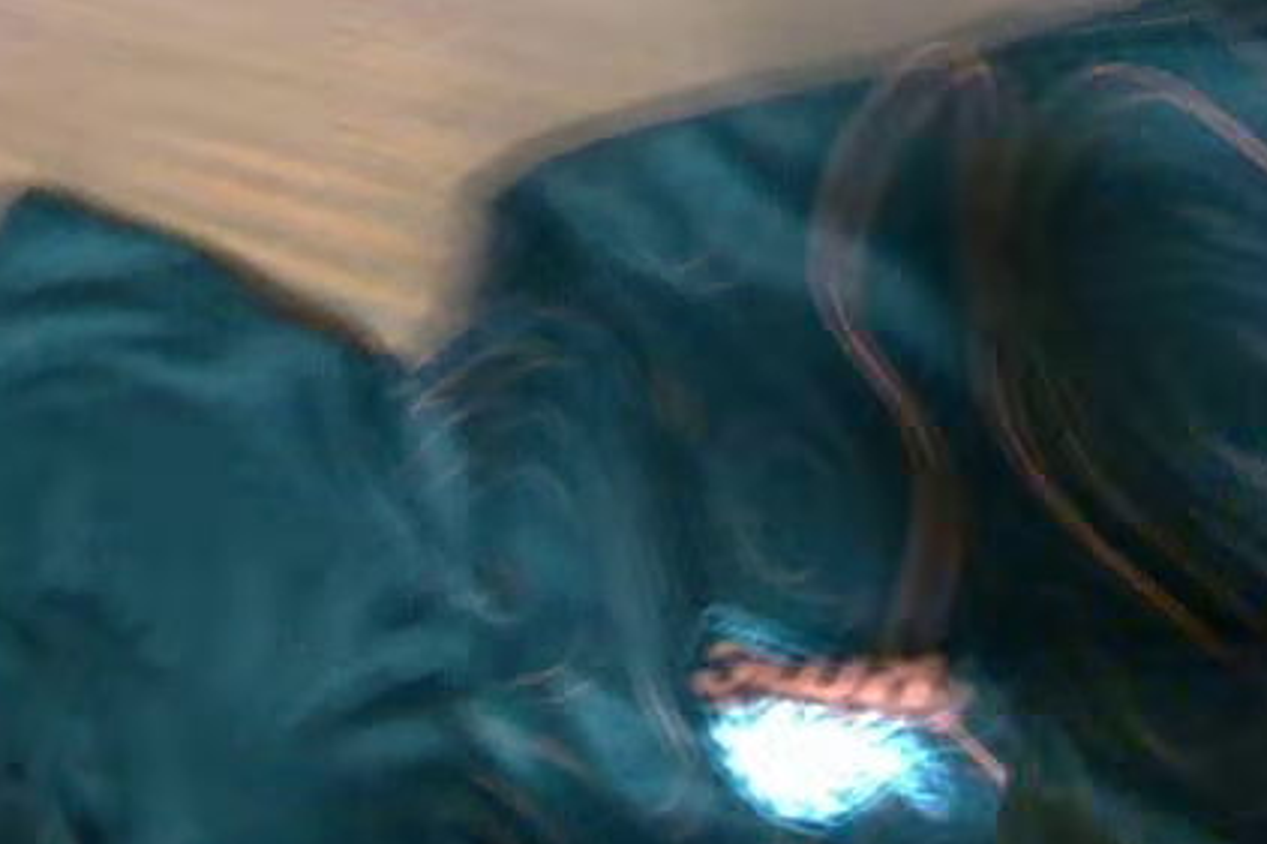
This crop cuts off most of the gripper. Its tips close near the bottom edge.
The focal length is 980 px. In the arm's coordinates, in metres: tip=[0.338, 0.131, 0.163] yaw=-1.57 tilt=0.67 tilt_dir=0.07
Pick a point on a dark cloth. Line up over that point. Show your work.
Dark cloth: pixel (758, 488)
Going straight down, the gripper lands at: (545, 766)
Error right in the picture ≈ 0.060 m
Error up in the picture ≈ 0.077 m
Picture right, in the arm's axes = (cos(yaw), sin(yaw)) = (cos(-1.57), sin(-1.57)) = (0.001, -1.000)
Picture up, in the arm's axes = (-sin(yaw), cos(yaw)) = (1.000, 0.001)
Move = error right × picture right + error up × picture up = 0.060 × (0.001, -1.000) + 0.077 × (1.000, 0.001) = (0.077, -0.060) m
Target = tip + move = (0.338, 0.131) + (0.077, -0.060) = (0.415, 0.071) m
Length of the move = √(0.077² + (-0.060)²) = 0.098 m
Lined up before the move (within 0.02 m)? 0.098 ≥ 0.02, so no
